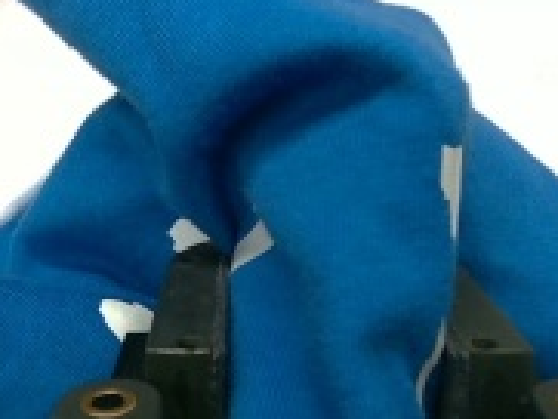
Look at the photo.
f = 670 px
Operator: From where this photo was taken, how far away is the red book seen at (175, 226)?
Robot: I don't see the red book anywhere in the frame.
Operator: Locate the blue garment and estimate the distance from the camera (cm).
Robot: (322, 115), 9.0 cm
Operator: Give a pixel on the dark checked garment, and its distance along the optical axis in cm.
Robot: There isn't a dark checked garment in this view.
